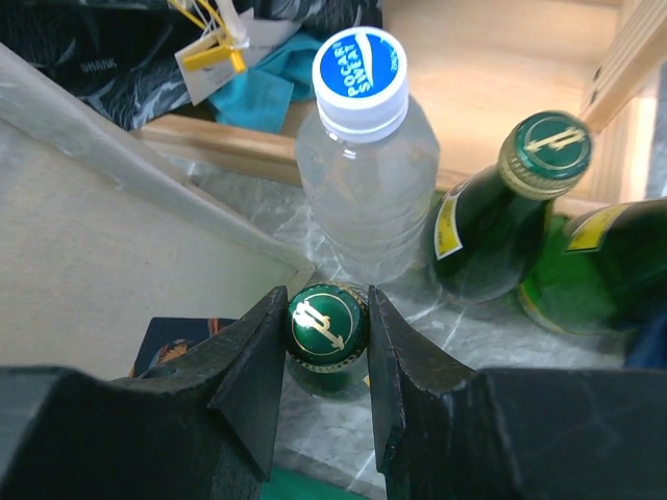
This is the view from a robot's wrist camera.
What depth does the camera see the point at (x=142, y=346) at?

16.4 cm

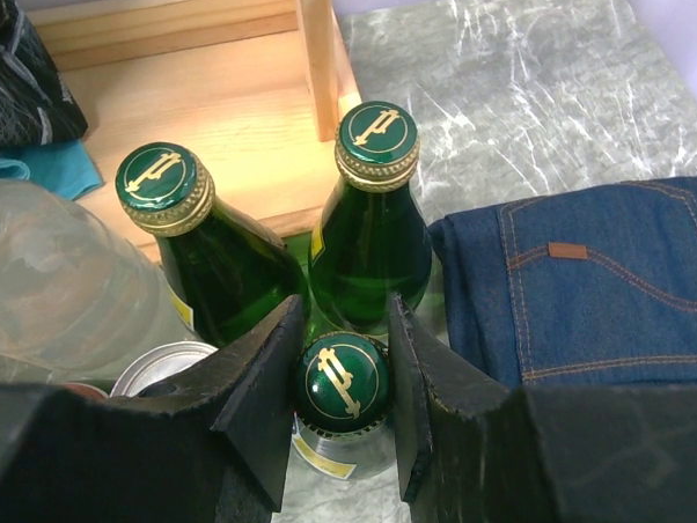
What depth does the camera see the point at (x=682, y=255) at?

29.6 cm

